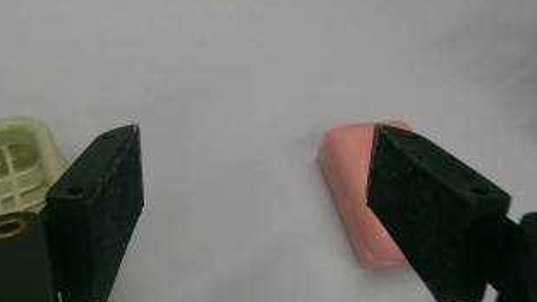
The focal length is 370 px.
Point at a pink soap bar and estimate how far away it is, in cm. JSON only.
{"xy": [345, 150], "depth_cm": 19.9}
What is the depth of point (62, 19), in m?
0.296
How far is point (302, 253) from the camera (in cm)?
19.1
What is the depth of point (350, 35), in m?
0.306
